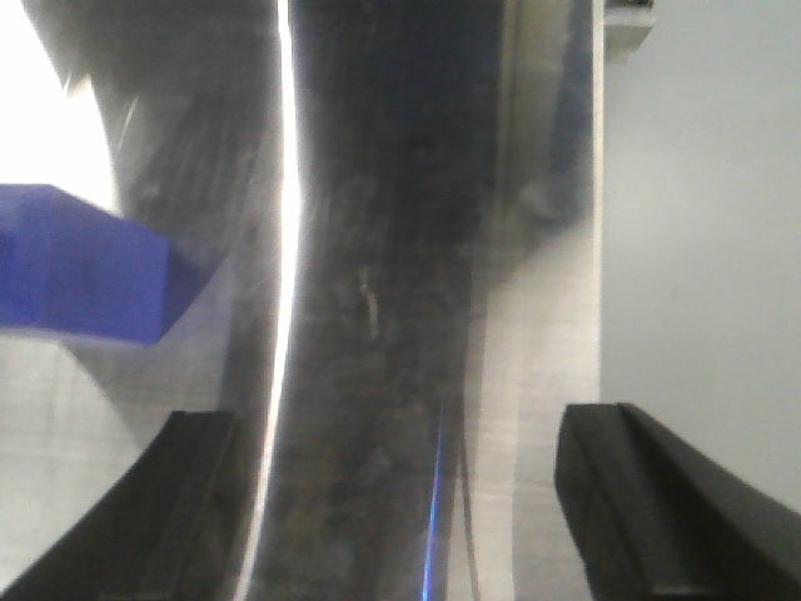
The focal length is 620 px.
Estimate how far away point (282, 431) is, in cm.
23.7
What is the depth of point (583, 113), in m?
0.25
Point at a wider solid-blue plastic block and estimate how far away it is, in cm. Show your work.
Position in the image: (84, 272)
Endpoints: (74, 334), (89, 206)
Size in pixels = sqrt((89 - 74)^2 + (334 - 206)^2) = 129 px
Actual size: about 4.3 cm
Depth = focal length * actual size / size in pixels = 620 * 4.3 / 129 = 20.7 cm
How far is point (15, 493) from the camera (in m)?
0.24
